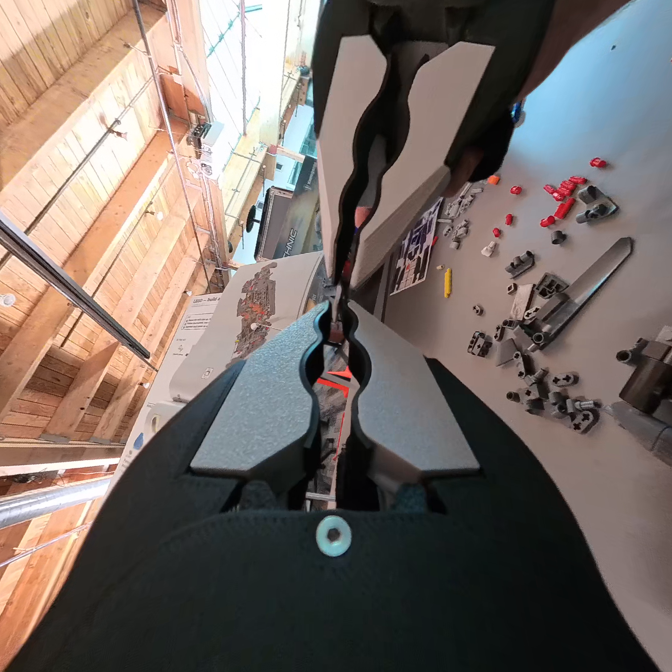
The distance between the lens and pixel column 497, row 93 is 0.3 feet.
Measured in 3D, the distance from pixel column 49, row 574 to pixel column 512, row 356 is 21.4 feet.
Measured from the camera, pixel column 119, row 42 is 9.6 feet away.
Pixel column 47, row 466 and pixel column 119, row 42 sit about 13.2 feet from each other.
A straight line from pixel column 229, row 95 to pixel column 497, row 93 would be 21.3 feet long.
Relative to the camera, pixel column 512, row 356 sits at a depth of 0.8 feet.
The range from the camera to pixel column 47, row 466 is 7.5 feet.
